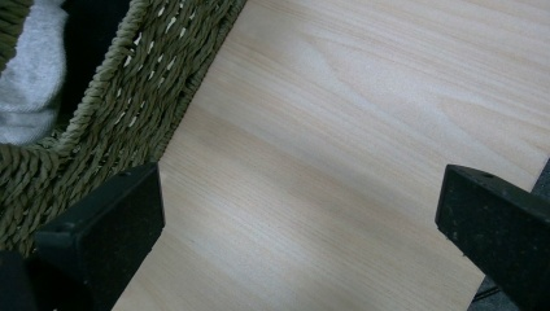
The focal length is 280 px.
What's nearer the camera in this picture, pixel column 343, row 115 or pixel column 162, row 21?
Pixel column 162, row 21.
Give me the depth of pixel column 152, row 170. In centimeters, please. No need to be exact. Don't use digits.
Eight centimetres.
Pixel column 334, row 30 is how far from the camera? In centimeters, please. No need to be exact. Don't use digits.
Seventeen centimetres.
